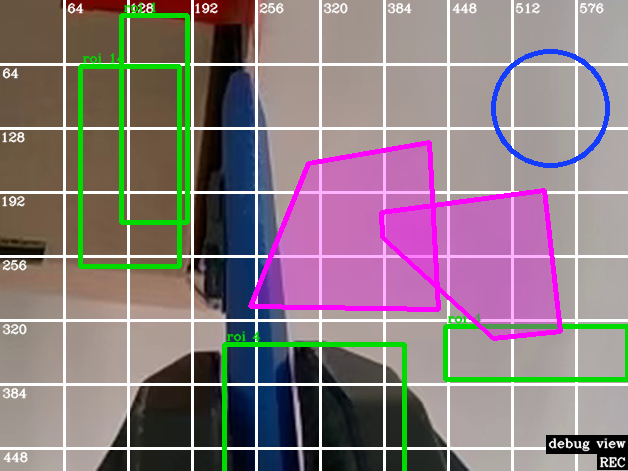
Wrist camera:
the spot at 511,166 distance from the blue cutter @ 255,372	153 millimetres
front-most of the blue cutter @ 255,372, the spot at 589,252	The blue cutter @ 255,372
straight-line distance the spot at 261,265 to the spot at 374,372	20 millimetres
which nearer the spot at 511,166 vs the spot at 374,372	The spot at 374,372
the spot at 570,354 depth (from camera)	217 millimetres
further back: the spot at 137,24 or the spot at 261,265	The spot at 137,24
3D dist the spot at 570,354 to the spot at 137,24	133 millimetres
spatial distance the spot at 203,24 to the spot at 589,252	121 millimetres
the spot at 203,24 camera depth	146 millimetres
